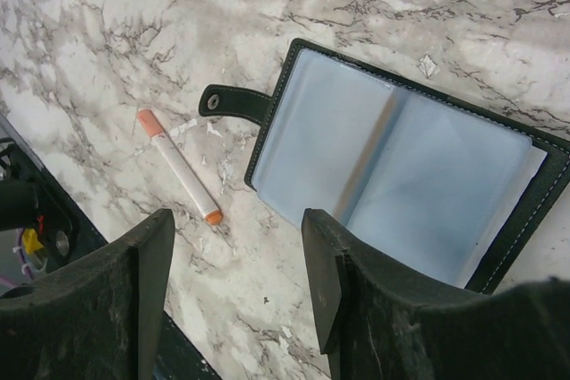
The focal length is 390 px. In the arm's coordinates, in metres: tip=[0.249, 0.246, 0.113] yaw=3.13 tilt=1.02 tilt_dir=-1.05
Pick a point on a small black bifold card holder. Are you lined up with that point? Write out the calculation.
Small black bifold card holder: at (439, 178)
Where the gripper would land, going straight down: (342, 193)
Error right in the picture ≈ 0.051 m
Error up in the picture ≈ 0.011 m
Picture right, in the arm's axes = (cos(yaw), sin(yaw)) = (cos(3.13), sin(3.13)) = (-1.000, 0.012)
Picture up, in the arm's axes = (-sin(yaw), cos(yaw)) = (-0.012, -1.000)
Move = error right · picture right + error up · picture up = 0.051 · (-1.000, 0.012) + 0.011 · (-0.012, -1.000) = (-0.051, -0.010) m
Target = tip + move = (0.249, 0.246) + (-0.051, -0.010) = (0.198, 0.236) m
Distance to move = √((-0.051)² + (-0.010)²) = 0.052 m
Lined up (within 0.02 m)? 0.052 ≥ 0.02, so no
